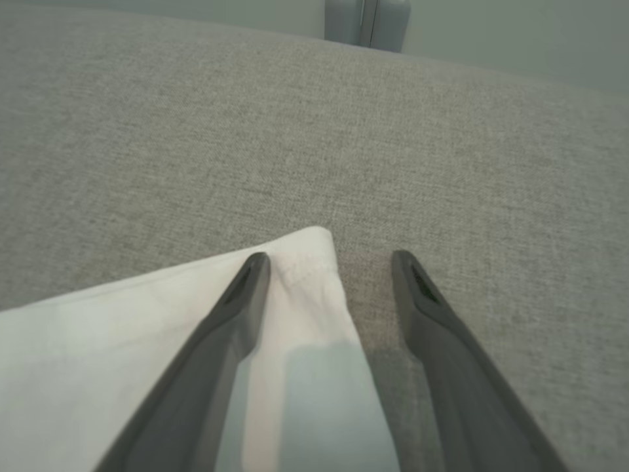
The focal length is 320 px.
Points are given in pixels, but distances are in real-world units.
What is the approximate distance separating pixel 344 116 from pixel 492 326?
0.324 feet

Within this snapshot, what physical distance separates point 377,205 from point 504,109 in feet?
0.290

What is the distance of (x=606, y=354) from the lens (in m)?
0.097

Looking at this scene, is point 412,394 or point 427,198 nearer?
point 412,394

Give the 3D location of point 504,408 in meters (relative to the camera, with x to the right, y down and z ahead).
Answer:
(0.035, 0.032, 0.058)

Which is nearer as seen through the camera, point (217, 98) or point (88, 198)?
point (88, 198)

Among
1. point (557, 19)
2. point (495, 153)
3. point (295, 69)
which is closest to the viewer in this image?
point (495, 153)

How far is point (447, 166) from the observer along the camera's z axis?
5.04 inches

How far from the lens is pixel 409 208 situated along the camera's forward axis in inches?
4.63

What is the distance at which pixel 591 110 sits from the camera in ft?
0.499

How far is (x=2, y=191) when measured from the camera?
0.376ft

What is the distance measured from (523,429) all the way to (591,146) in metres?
0.142

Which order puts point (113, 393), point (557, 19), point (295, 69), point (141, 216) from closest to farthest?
1. point (113, 393)
2. point (141, 216)
3. point (295, 69)
4. point (557, 19)

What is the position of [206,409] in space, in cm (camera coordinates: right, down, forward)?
(-2.1, 3.4, 6.3)

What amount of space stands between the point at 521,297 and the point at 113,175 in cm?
14.8

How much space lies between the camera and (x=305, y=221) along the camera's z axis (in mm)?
112

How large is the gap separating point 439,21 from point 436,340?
0.459m

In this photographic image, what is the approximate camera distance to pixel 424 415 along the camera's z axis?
0.088m

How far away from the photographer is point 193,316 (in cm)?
9.6

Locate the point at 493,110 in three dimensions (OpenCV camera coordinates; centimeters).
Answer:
(8.3, -5.9, 14.8)

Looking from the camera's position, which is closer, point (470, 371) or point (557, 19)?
point (470, 371)

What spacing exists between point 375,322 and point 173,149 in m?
0.098

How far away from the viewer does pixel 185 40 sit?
0.544ft
